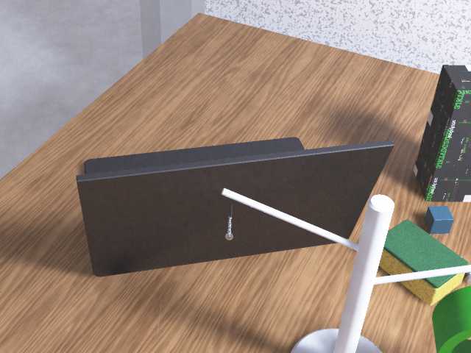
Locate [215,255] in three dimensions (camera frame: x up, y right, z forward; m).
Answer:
(-0.103, -0.025, 0.848)

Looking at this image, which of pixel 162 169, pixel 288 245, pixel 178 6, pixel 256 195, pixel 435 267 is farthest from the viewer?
pixel 178 6

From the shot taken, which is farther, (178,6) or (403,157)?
(178,6)

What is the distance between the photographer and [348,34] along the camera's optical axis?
1.339 metres

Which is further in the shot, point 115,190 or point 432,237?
point 432,237

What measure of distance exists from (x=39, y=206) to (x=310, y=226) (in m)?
0.483

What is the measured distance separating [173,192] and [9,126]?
1637mm

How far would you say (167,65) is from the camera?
1233 millimetres

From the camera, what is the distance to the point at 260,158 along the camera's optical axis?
688 mm

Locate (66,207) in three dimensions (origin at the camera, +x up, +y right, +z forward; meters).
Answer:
(-0.043, -0.240, 0.927)

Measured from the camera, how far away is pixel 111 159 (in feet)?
3.256

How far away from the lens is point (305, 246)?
0.880 meters

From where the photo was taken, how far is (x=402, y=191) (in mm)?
981

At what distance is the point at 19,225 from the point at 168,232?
0.250m

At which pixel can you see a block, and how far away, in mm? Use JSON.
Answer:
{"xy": [438, 220], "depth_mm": 896}

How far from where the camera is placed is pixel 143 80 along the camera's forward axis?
119.0 cm

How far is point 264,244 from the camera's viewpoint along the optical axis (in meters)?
0.850

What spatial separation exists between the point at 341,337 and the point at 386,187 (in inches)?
14.40
